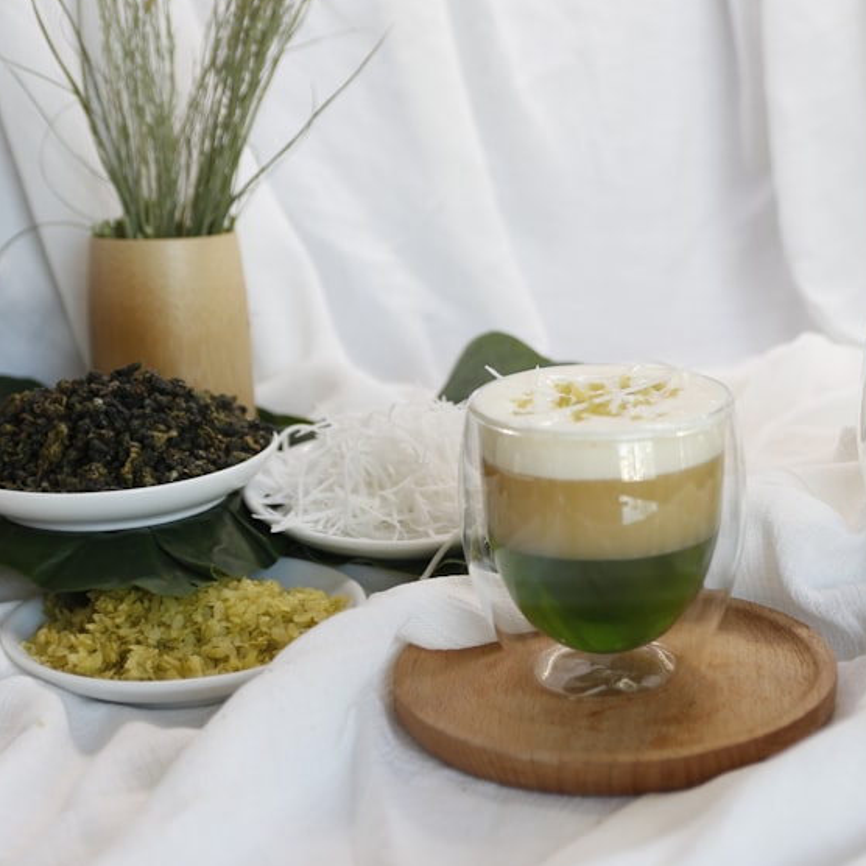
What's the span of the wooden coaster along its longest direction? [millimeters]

Around 143 mm, longest side.

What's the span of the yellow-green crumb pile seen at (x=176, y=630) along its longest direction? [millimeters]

Around 124 mm, longest side.

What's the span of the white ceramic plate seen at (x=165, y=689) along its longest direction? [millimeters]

Around 130 mm, longest side.

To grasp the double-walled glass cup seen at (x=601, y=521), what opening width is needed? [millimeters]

Close to 92 mm.

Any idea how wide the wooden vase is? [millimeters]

Roughly 83 mm.

